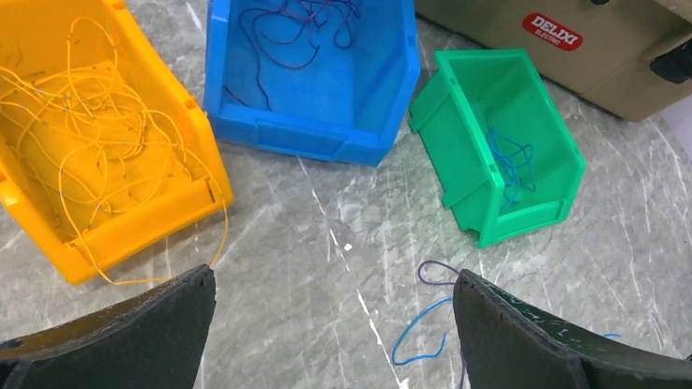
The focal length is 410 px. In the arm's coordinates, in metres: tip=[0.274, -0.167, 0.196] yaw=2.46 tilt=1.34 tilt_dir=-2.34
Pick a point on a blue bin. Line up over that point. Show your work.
Blue bin: at (338, 98)
Spot straight below the gripper: (258, 346)
Error right in the image ≈ 0.052 m
Error up in the image ≈ 0.244 m
Image right, in the arm's axes = (cos(yaw), sin(yaw)) = (cos(2.46), sin(2.46)) = (-0.777, 0.630)
Image up, in the arm's axes = (-sin(yaw), cos(yaw)) = (-0.630, -0.777)
Move = error right × image right + error up × image up = 0.052 × (-0.777, 0.630) + 0.244 × (-0.630, -0.777) = (-0.194, -0.157) m
New position = tip + move = (0.274, -0.167) + (-0.194, -0.157) = (0.080, -0.324) m
Length of the move = √((-0.194)² + (-0.157)²) = 0.250 m
Lined up already (within 0.02 m)? 0.250 ≥ 0.02, so no
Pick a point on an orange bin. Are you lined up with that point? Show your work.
Orange bin: at (82, 122)
Spot straight below the gripper: (258, 346)
Error right in the image ≈ -0.156 m
Error up in the image ≈ 0.157 m
Image right, in the arm's axes = (cos(yaw), sin(yaw)) = (cos(2.46), sin(2.46)) = (-0.777, 0.630)
Image up, in the arm's axes = (-sin(yaw), cos(yaw)) = (-0.630, -0.777)
Move = error right × image right + error up × image up = -0.156 × (-0.777, 0.630) + 0.157 × (-0.630, -0.777) = (0.022, -0.220) m
New position = tip + move = (0.274, -0.167) + (0.022, -0.220) = (0.296, -0.387) m
Length of the move = √(0.022² + (-0.220)²) = 0.221 m
Lined up (within 0.02 m)? 0.221 ≥ 0.02, so no
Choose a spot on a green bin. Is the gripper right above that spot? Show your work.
Green bin: at (482, 96)
Spot straight below the gripper: (258, 346)
Error right in the image ≈ 0.222 m
Error up in the image ≈ 0.292 m
Image right, in the arm's axes = (cos(yaw), sin(yaw)) = (cos(2.46), sin(2.46)) = (-0.777, 0.630)
Image up, in the arm's axes = (-sin(yaw), cos(yaw)) = (-0.630, -0.777)
Move = error right × image right + error up × image up = 0.222 × (-0.777, 0.630) + 0.292 × (-0.630, -0.777) = (-0.356, -0.087) m
New position = tip + move = (0.274, -0.167) + (-0.356, -0.087) = (-0.082, -0.254) m
Length of the move = √((-0.356)² + (-0.087)²) = 0.366 m
Lined up (within 0.02 m)? 0.366 ≥ 0.02, so no
